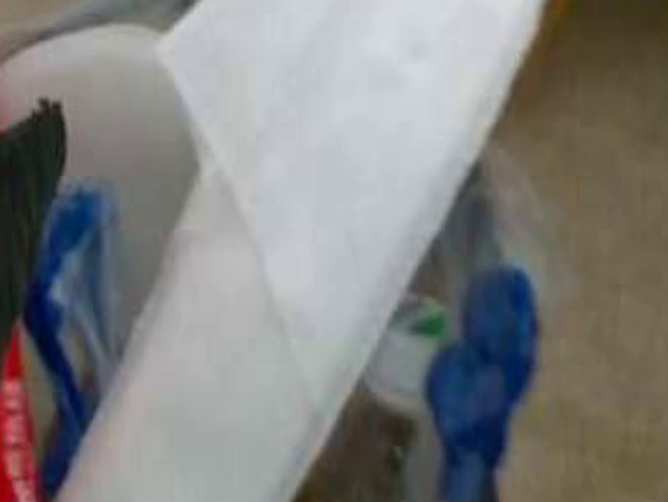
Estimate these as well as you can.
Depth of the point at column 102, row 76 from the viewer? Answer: About 0.255 m from the camera.
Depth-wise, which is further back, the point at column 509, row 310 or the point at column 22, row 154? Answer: It would be the point at column 509, row 310.
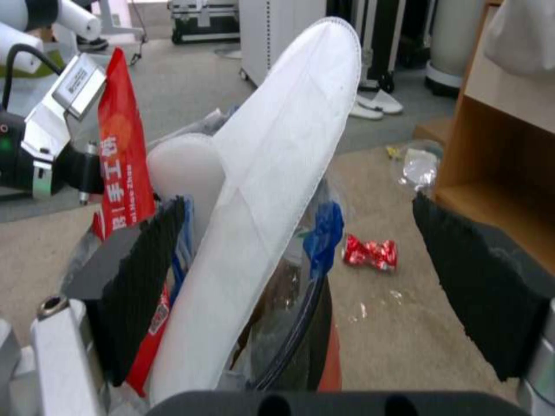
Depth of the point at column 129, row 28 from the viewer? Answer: About 2.594 m from the camera.
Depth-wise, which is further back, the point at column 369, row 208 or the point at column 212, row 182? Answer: It would be the point at column 369, row 208.
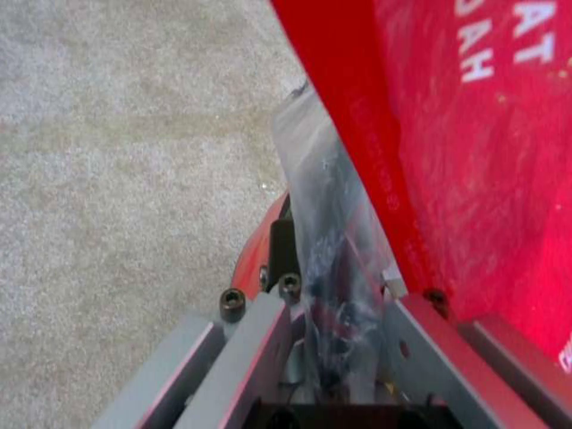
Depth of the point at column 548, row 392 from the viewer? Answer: About 0.061 m from the camera.
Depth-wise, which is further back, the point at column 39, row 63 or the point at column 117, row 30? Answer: It would be the point at column 117, row 30.
